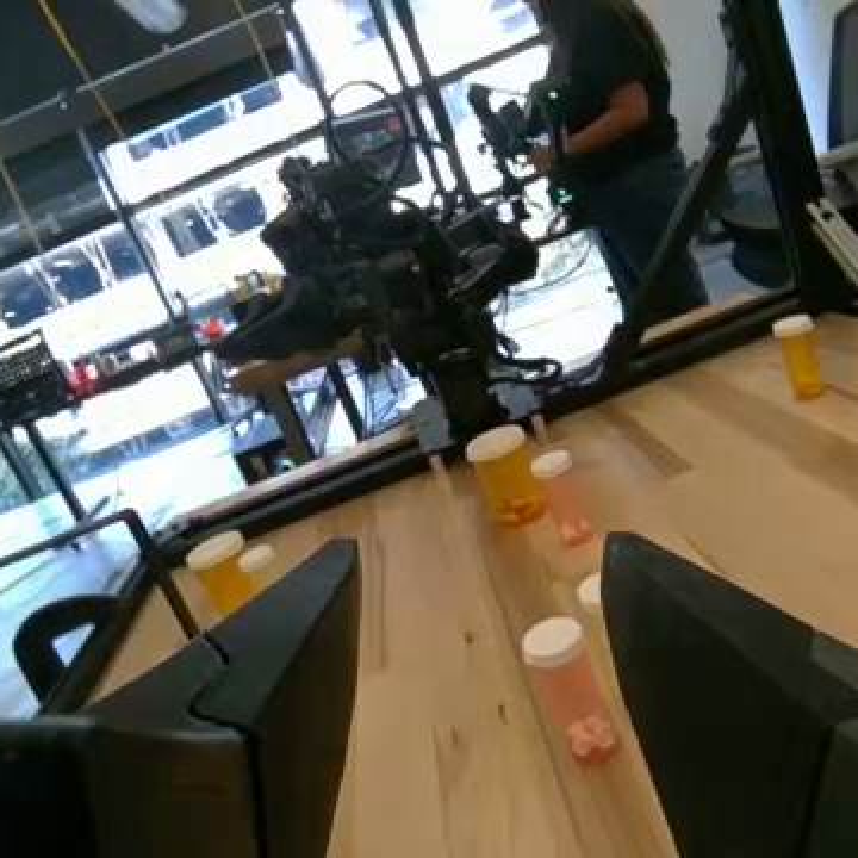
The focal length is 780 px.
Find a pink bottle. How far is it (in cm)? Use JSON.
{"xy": [556, 656], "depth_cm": 32.3}
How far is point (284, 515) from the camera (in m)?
0.789
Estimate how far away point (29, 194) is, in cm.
372.3
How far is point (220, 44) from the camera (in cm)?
358.7
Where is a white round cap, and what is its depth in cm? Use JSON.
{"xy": [504, 439], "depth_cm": 57.8}
